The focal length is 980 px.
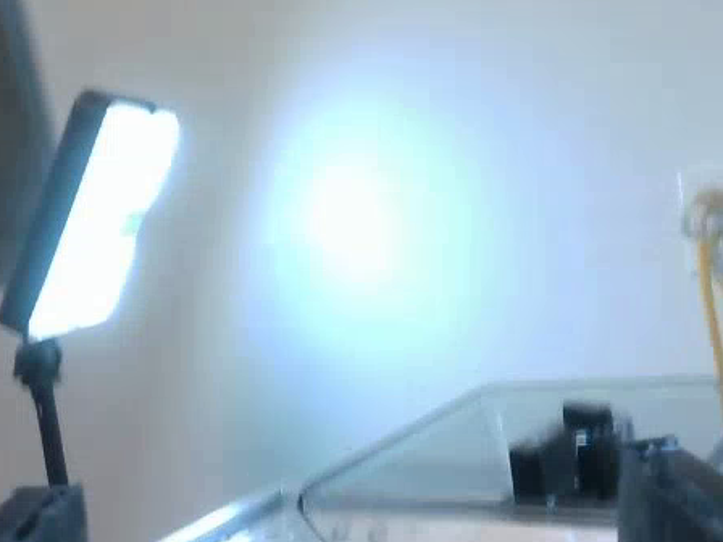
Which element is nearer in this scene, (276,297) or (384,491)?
(384,491)

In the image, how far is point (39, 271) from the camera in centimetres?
112.3

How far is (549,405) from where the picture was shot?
0.45 metres

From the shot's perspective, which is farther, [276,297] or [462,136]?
[276,297]

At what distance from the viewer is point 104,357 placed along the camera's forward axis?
1643mm

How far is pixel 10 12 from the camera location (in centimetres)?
168.7

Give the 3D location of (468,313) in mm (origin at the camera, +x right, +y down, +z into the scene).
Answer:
(142, 57, 1302)

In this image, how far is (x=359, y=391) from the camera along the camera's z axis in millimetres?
1393

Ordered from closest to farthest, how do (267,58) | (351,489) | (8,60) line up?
(351,489), (267,58), (8,60)

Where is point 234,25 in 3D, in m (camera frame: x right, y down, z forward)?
(-0.186, -0.361, 1.467)

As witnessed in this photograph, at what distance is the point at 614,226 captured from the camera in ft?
3.97

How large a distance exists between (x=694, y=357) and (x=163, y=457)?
0.85 metres

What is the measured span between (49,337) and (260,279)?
39.9 centimetres

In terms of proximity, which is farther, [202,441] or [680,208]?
[202,441]

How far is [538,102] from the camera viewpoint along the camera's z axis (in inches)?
49.12

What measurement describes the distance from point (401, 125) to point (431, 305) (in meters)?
0.25

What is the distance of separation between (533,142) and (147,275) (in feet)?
2.20

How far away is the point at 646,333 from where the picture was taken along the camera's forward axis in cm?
119.4

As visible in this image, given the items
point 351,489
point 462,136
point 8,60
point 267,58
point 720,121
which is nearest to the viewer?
point 351,489

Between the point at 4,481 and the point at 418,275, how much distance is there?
1.04 meters

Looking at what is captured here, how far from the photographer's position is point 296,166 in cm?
142.8

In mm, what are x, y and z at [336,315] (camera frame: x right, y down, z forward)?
(-36, 63, 1404)

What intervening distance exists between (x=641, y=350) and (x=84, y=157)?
2.297 ft
